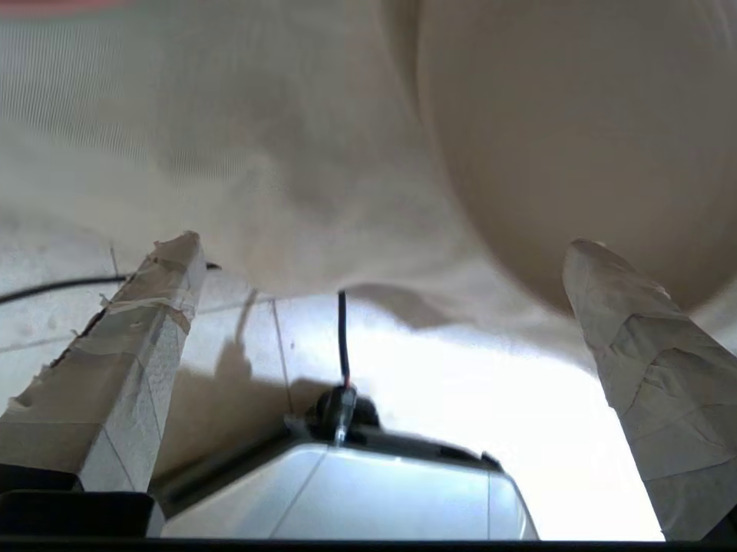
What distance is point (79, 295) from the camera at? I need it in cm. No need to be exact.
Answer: 59 centimeters.
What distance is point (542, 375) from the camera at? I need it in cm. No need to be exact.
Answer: 81 centimeters.
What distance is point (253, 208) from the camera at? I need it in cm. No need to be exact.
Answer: 20 centimeters.
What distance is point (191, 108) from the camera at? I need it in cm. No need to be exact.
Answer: 17 centimeters.
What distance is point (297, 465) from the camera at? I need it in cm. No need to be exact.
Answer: 44 centimeters.
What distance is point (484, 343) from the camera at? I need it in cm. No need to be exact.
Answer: 77 centimeters.
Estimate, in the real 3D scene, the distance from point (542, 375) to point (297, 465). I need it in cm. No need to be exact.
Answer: 50 centimeters.
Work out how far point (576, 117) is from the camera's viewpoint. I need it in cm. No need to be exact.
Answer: 22 centimeters.
